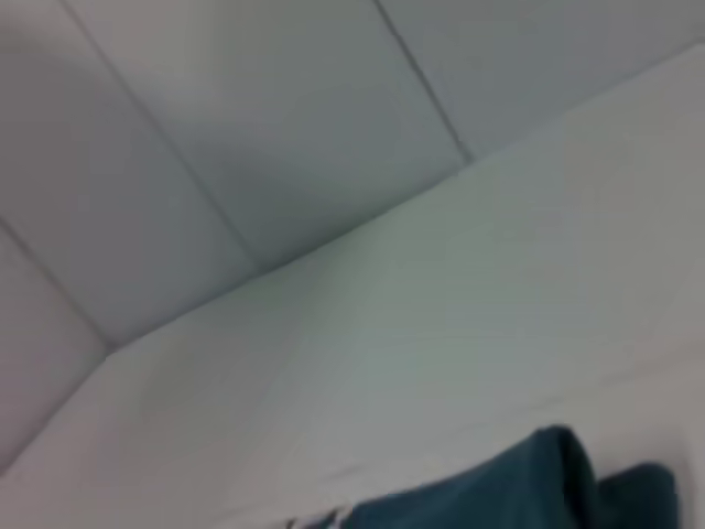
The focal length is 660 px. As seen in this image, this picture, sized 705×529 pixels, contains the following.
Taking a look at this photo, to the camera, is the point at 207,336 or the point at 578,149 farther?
the point at 207,336

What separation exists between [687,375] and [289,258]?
77.0cm

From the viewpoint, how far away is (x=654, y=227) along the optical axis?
0.53 m

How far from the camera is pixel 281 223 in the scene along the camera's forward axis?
1.05m

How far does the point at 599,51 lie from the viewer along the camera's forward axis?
0.84 meters

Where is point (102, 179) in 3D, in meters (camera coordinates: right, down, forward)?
(-0.415, -0.144, 1.093)

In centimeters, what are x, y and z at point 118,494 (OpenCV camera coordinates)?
(-24.7, 23.2, 69.2)

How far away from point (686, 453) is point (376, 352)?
0.33m

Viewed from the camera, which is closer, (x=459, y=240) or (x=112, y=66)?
(x=459, y=240)

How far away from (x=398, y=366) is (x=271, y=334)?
0.30 metres

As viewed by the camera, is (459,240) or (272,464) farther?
(459,240)

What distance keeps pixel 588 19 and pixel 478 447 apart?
0.62 meters

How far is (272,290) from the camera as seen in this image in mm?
1007

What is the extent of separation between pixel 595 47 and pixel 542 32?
0.224 feet

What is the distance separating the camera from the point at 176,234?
1.11 metres

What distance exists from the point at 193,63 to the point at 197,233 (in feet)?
0.90

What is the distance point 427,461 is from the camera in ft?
1.44

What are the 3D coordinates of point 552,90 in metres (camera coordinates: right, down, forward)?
(0.252, -0.230, 0.874)

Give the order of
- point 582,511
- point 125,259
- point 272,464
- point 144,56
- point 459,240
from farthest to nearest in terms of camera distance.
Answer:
point 125,259
point 144,56
point 459,240
point 272,464
point 582,511

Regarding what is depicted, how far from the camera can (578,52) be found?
848 mm

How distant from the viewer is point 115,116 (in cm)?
103.1

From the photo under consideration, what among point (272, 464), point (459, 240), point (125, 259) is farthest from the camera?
point (125, 259)

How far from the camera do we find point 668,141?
0.66 meters
